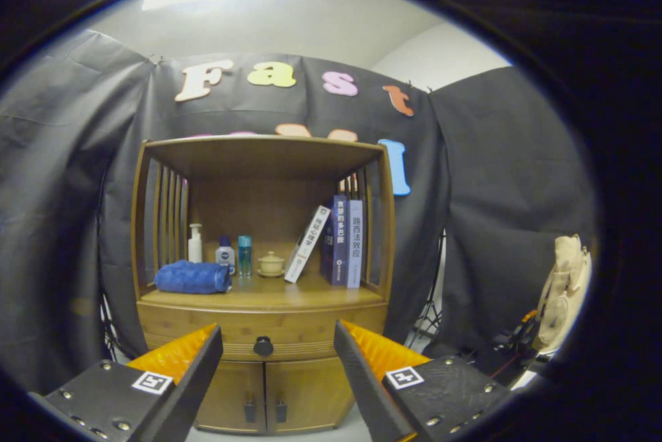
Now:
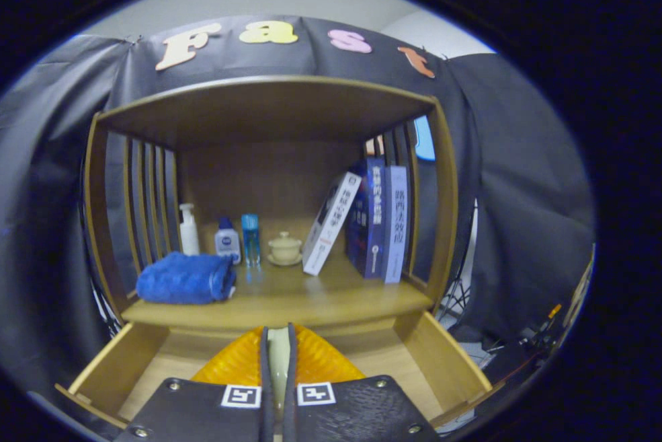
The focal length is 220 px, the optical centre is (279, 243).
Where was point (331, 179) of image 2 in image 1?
[309, 212]
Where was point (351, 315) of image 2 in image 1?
[317, 303]
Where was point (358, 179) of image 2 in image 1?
[328, 210]
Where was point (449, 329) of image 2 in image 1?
[425, 348]
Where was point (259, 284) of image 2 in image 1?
[250, 288]
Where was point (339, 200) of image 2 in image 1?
[313, 226]
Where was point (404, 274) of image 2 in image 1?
[362, 281]
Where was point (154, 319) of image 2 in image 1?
[168, 302]
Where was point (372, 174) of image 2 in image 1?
[337, 206]
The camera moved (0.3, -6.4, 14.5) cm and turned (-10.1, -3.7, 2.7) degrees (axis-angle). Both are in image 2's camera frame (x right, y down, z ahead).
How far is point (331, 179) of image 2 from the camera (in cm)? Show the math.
Match in image 1: (309, 212)
Lens distortion: too large to triangulate
Estimated depth: about 58.3 cm
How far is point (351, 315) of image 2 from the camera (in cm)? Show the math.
Match in image 1: (317, 303)
Lens distortion: too large to triangulate
Estimated depth: about 30.0 cm
